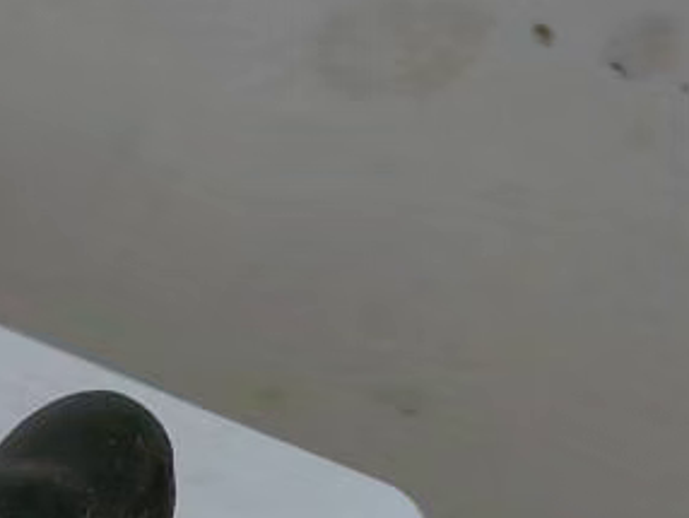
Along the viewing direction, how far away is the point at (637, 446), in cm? 45.2 cm.
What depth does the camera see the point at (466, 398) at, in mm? 478 mm.
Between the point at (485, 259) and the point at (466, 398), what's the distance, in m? 0.073 m.
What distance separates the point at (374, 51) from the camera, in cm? 44.7 cm.
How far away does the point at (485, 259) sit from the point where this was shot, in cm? 45.4 cm.
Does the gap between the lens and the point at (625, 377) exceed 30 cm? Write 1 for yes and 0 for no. 1
